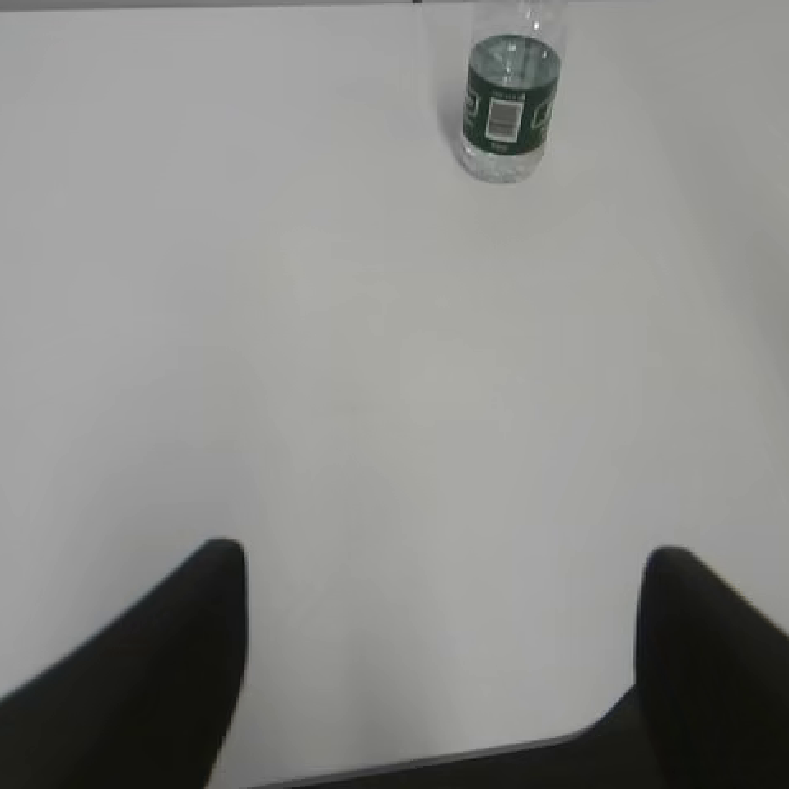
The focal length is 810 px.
Does the bottle seen at (519, 32) lie closer than 20 centimetres to the tips of the claw?
Answer: nope
